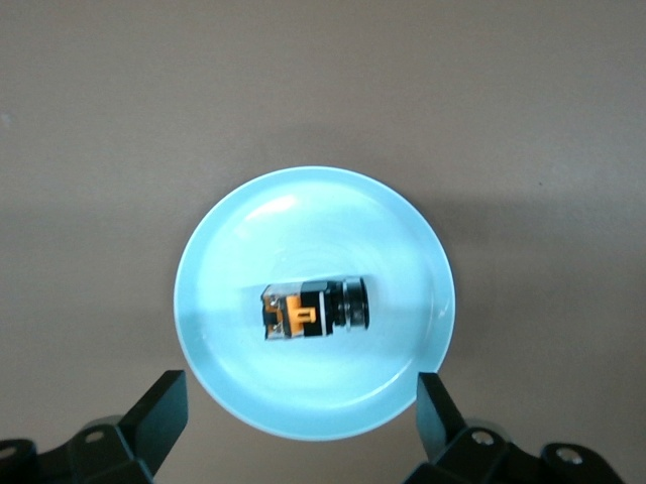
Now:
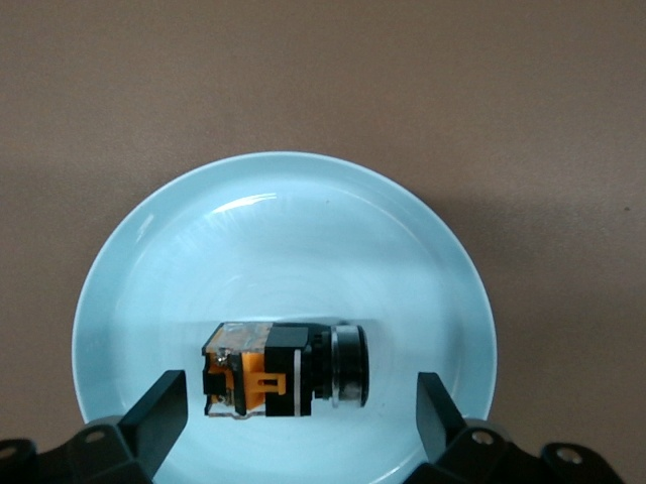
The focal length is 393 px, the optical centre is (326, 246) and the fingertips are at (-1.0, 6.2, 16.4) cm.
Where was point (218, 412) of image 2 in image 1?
[274, 337]
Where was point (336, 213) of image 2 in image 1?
[340, 204]
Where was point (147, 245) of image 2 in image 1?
[215, 236]
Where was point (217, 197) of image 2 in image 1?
[259, 200]
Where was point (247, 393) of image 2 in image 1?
[291, 323]
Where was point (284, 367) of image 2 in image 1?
[314, 303]
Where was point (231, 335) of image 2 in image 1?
[277, 288]
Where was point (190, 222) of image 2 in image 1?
[242, 218]
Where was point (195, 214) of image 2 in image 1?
[245, 213]
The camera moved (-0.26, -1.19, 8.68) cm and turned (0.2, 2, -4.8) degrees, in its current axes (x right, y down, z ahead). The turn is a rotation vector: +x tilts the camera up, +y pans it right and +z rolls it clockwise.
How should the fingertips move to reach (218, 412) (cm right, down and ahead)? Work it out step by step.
Match in image 1: (274, 337)
Lens distortion: small
Without the rotation = (274, 337) rotated by (-0.2, -2, 4.8) degrees = (252, 334)
Parallax in y = 334 - 412 = -78 px
Pixels from centre = 334 - 246 = 88 px
Depth = (focal length × move down - pixels from centre × move ahead) / parallax = (393 × (-1.19) - 88 × 8.68) / (-78) = (-467.67 - 763.84) / (-78) = -1231.51 / (-78) = 15.8 cm
Right of the camera = (x - centre x) × depth / focal length = (218 - 326) × 15.8 / 393 = -4.3 cm
Down from the camera = (y - centre y) × depth / focal length = (412 - 246) × 15.8 / 393 = 6.7 cm
From the fingertips = (right, down, depth) - fingertips = (-4.3, 6.7, 15.8) - (-1.0, 6.2, 16.4) = (-3.3, 0.5, -0.6) cm
Between the fingers? maybe
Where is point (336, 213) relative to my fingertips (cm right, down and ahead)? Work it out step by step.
Match in image 1: (340, 204)
Lens distortion: small
Without the rotation = (340, 204) rotated by (-0.2, -2, 4.8) degrees = (330, 206)
Parallax in y = 206 - 213 = -7 px, too small to triangulate
Estimated depth ≈ 17.4 cm
Right of the camera = (x - centre x) × depth / focal length = (336 - 326) × 17.4 / 393 = 0.4 cm
Down from the camera = (y - centre y) × depth / focal length = (213 - 246) × 17.4 / 393 = -1.5 cm
From the fingertips = (right, down, depth) - fingertips = (0.4, -1.5, 17.4) - (-1.0, 6.2, 16.4) = (1.4, -7.7, 1.0) cm
Between the fingers? no
